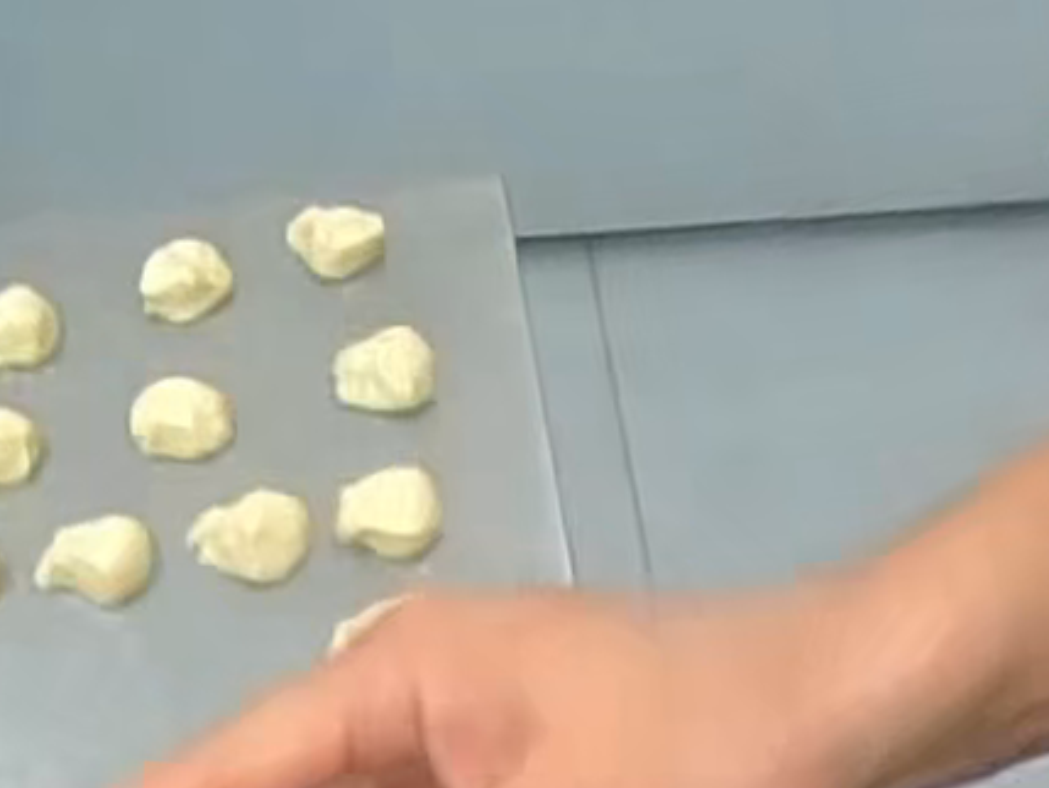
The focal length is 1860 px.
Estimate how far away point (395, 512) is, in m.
0.503
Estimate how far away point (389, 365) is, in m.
0.537
